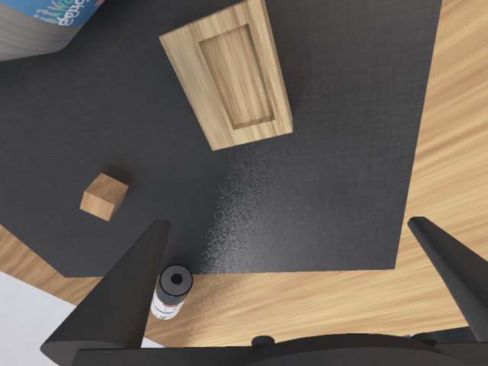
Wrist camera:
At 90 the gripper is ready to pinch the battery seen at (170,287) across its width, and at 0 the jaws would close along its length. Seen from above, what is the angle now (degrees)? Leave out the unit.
69

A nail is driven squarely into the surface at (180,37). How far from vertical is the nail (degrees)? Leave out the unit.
0

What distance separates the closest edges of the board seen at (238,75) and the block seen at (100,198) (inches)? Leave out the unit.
3.5

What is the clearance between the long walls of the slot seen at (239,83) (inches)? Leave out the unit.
0.9

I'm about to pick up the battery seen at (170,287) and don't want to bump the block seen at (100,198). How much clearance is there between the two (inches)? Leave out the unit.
3.2

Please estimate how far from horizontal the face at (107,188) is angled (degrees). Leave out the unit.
90

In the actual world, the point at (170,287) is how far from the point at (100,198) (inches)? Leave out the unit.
4.4

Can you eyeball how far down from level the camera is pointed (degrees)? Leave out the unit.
50

